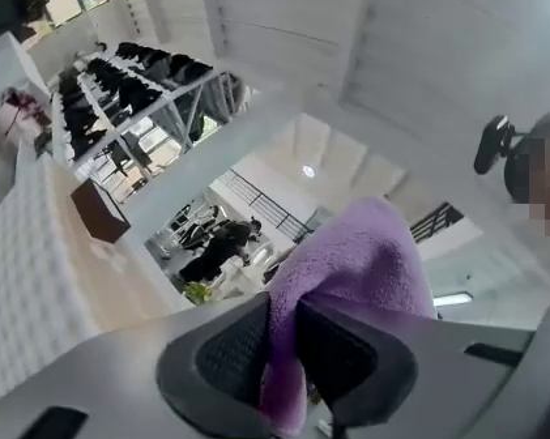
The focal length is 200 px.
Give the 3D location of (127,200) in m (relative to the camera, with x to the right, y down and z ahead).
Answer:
(-1.063, -0.113, 1.241)

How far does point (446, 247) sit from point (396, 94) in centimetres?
192.8

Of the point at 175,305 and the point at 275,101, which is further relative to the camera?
the point at 275,101

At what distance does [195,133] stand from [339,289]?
5.593 feet

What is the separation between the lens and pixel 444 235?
84.23 inches

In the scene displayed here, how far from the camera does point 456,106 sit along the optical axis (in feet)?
3.521

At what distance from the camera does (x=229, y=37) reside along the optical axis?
198.7cm

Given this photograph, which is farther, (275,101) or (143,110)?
(275,101)

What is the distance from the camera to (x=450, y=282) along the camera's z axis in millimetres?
2457

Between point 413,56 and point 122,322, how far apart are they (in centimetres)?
214.9

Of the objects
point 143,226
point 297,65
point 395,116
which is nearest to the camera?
point 143,226

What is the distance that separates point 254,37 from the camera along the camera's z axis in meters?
1.792

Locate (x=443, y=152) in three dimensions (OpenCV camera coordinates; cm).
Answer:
(157.8, -59.1, 143.2)

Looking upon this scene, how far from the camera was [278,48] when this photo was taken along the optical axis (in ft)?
5.725

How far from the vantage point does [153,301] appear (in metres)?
0.567

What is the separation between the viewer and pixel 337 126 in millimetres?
1797

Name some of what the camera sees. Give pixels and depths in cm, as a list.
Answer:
- box (98,212): 51.2 cm
- cloth (359,260): 10.3 cm

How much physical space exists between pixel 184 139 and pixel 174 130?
0.321 metres
